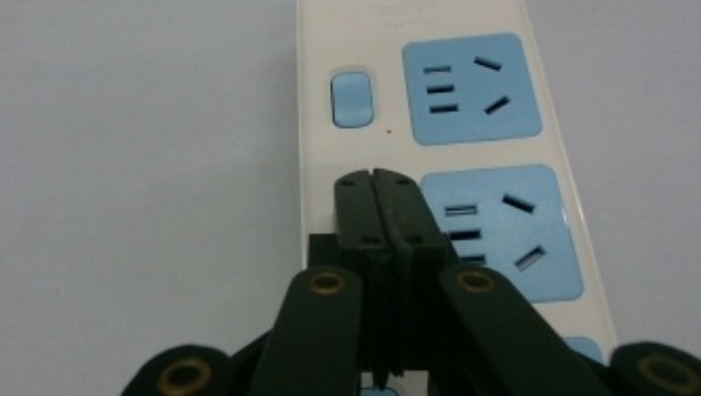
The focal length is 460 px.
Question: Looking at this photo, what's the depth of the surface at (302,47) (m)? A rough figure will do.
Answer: 0.14m

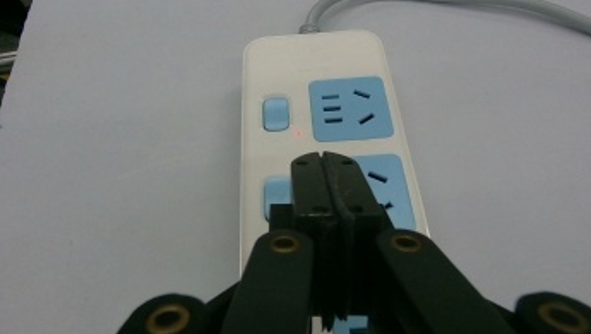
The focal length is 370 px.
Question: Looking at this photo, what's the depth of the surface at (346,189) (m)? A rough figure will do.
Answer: 0.09m

